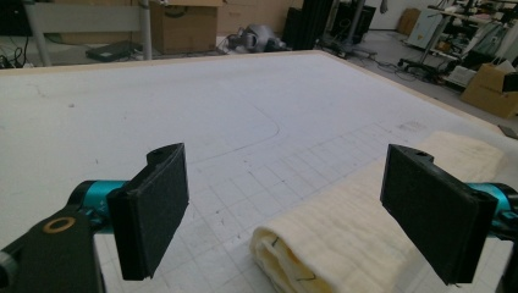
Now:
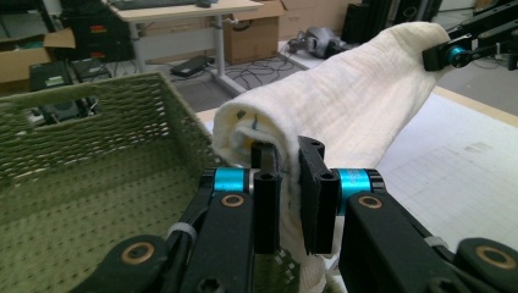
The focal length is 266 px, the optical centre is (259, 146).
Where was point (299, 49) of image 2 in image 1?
[239, 45]
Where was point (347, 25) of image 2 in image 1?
[287, 28]
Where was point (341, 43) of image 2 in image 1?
[281, 43]
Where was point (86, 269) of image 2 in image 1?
out of view
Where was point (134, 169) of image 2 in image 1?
out of view
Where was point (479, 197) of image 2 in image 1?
hidden
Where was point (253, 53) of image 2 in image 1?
[188, 44]
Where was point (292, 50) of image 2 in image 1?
[231, 46]
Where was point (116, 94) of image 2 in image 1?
out of view
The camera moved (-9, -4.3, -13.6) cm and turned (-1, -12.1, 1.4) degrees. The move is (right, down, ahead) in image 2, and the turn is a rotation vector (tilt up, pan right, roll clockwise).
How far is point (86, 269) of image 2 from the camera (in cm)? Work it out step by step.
Match in image 1: out of view, so can't triangulate
Estimated depth ≈ 26.7 cm
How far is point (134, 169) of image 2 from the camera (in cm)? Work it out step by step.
Match in image 1: out of view, so can't triangulate
Estimated depth ≈ 38.0 cm
